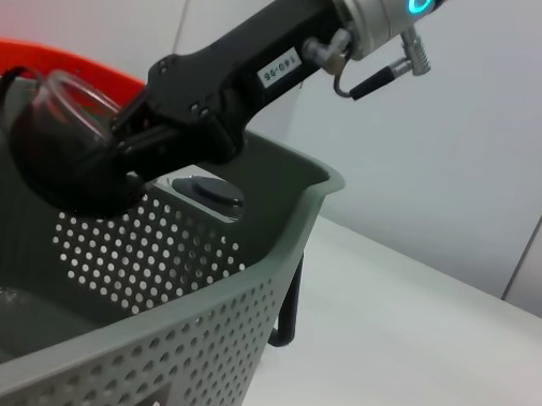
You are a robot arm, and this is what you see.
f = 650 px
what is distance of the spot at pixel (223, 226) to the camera 44 centimeters.
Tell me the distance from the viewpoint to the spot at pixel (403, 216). 98 centimeters.
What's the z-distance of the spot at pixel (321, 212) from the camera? 103 centimeters.
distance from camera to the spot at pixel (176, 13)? 63 centimeters.
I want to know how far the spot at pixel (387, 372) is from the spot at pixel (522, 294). 43 centimeters.
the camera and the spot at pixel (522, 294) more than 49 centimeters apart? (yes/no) Yes.
